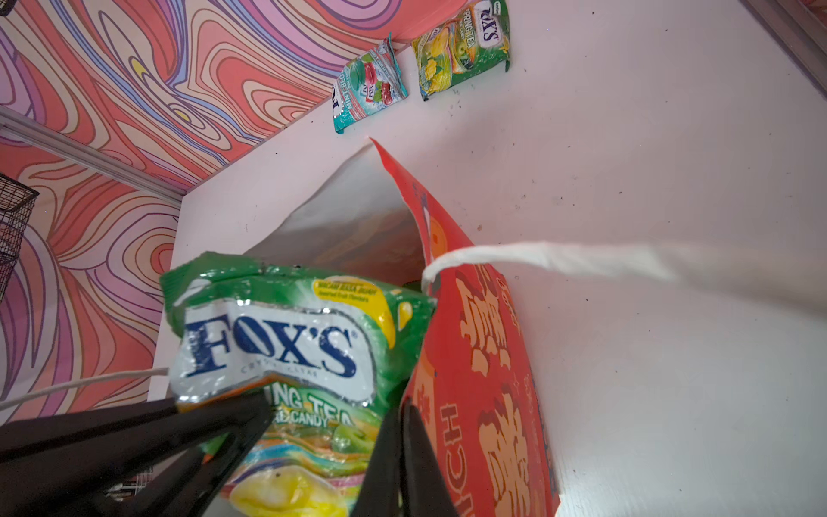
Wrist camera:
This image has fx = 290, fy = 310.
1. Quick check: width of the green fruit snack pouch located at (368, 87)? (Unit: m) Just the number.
0.134
